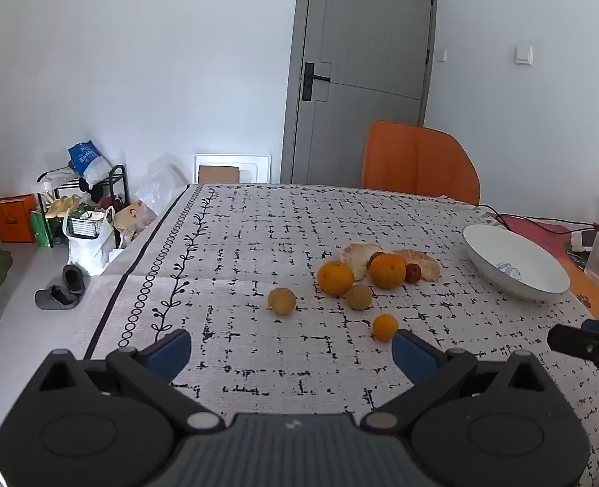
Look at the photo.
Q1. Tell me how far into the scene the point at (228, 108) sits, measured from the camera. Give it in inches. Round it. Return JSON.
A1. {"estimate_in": 64}

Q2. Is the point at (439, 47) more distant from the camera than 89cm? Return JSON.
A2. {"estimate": true}

